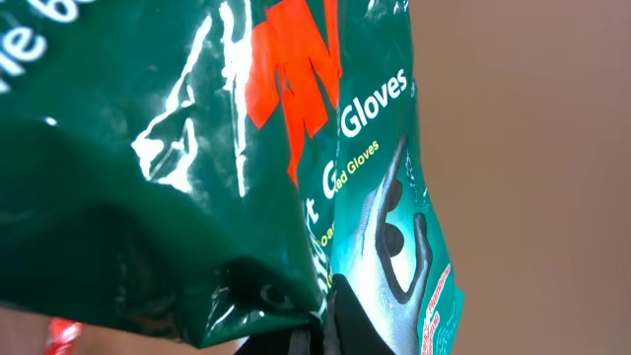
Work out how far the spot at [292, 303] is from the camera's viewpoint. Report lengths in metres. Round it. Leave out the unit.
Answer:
0.07
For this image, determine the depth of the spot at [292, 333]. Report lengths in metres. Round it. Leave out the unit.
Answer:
0.07
